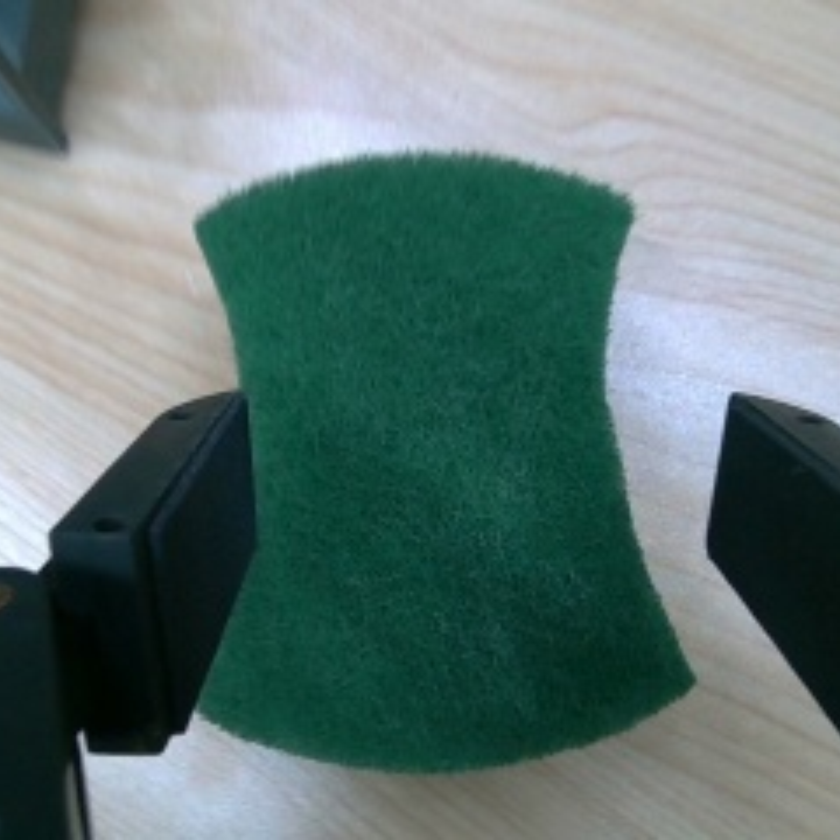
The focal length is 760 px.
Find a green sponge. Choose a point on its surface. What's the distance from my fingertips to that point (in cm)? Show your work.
Where the fingertips would meet: at (482, 464), depth ≈ 11.2 cm
Green sponge: at (453, 638), depth ≈ 12.4 cm
Ahead = object depth - fingertip depth = 12.4 - 11.2 = 1.2 cm
Right of the fingertips ≈ -0.4 cm
Down from the fingertips ≈ 2.9 cm
Distance = sqrt(ahead^2 + right^2 + down^2) = sqrt(1.2^2 + (-0.4)^2 + 2.9^2) = 3.2 cm
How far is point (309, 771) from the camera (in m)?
0.14
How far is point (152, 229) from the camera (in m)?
0.16
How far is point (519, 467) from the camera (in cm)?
12.6
